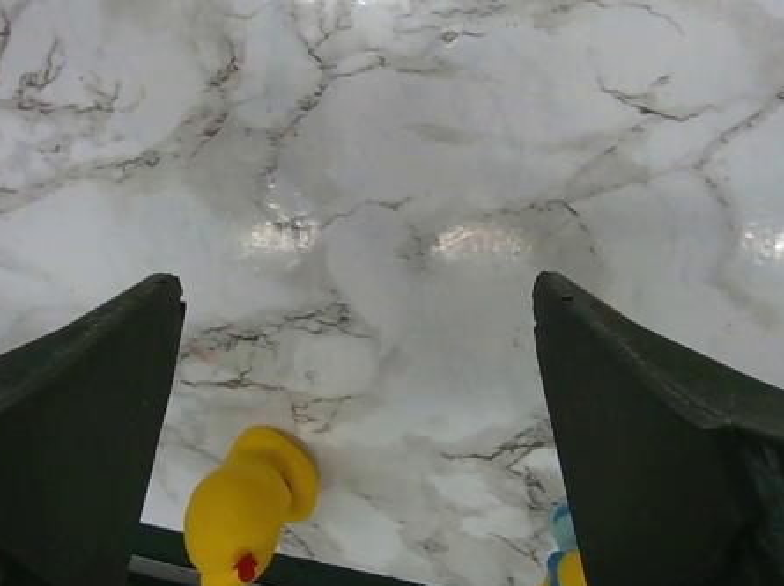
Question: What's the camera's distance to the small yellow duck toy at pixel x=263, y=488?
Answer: 9.8 in

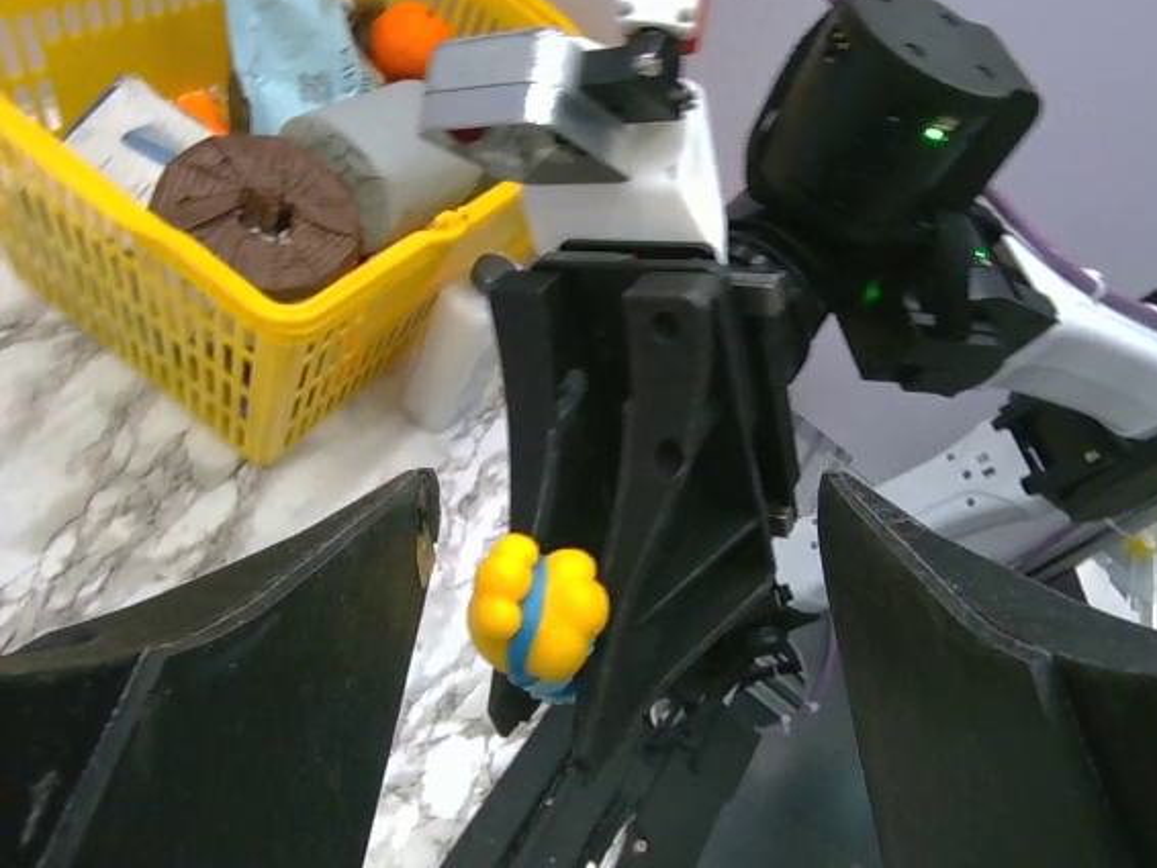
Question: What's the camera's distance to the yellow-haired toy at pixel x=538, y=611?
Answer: 7.8 in

